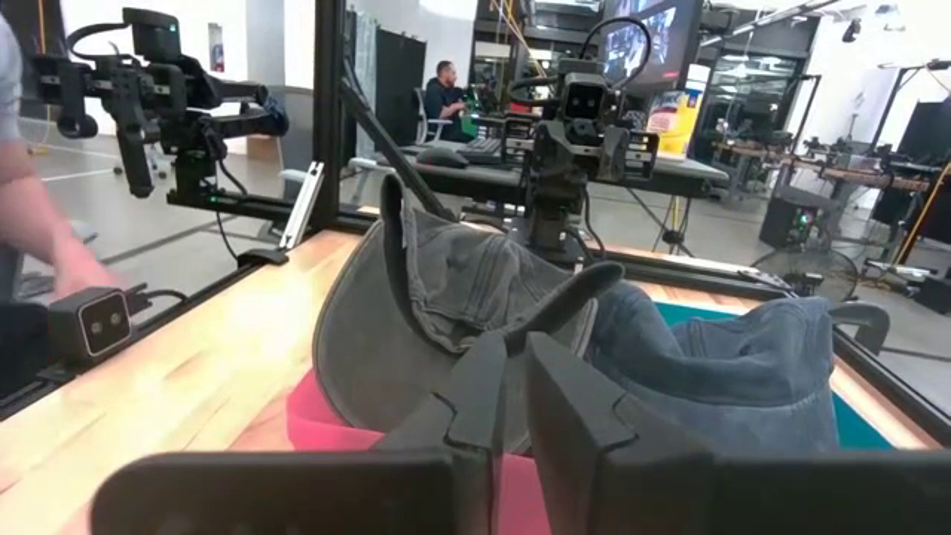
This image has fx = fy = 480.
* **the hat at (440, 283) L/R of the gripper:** left
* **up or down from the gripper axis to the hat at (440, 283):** down
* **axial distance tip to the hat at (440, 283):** 0.250 m
